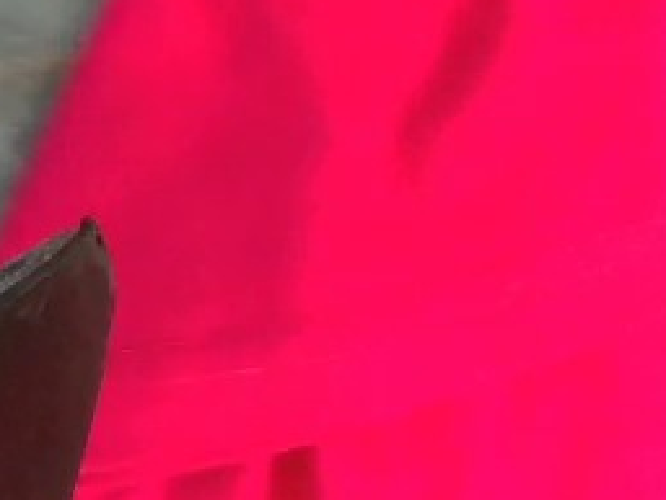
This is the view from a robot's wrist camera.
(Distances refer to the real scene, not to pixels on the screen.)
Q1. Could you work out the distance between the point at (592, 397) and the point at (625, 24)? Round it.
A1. Best guess: 8 centimeters.

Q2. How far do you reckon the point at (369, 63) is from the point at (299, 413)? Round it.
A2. roughly 7 centimeters

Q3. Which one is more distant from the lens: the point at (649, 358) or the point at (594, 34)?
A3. The point at (649, 358) is further.

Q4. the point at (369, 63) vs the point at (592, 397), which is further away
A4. The point at (592, 397).

